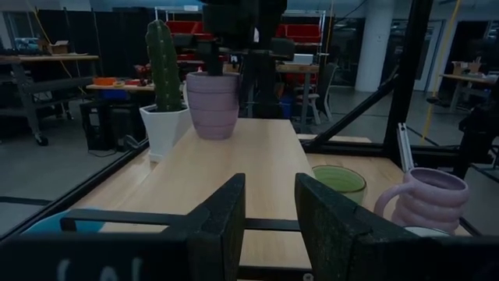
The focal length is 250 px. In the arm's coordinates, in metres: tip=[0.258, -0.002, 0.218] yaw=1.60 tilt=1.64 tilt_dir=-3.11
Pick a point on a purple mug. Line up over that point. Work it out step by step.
Purple mug: at (212, 105)
Spot straight below the gripper: below the picture
Gap right in the picture ≈ -0.070 m
Gap up in the picture ≈ 0.292 m
Picture right, in the arm's axes = (cos(yaw), sin(yaw)) = (cos(1.60), sin(1.60)) = (-0.029, 1.000)
Picture up, in the arm's axes = (-sin(yaw), cos(yaw)) = (-1.000, -0.029)
Move = gap right × picture right + gap up × picture up = -0.070 × (-0.029, 1.000) + 0.292 × (-1.000, -0.029) = (-0.290, -0.078) m
Goal = tip + move = (0.258, -0.002) + (-0.290, -0.078) = (-0.032, -0.080) m
Distance to move = √((-0.290)² + (-0.078)²) = 0.300 m
Lined up already (within 0.02 m)? 0.300 ≥ 0.02, so no
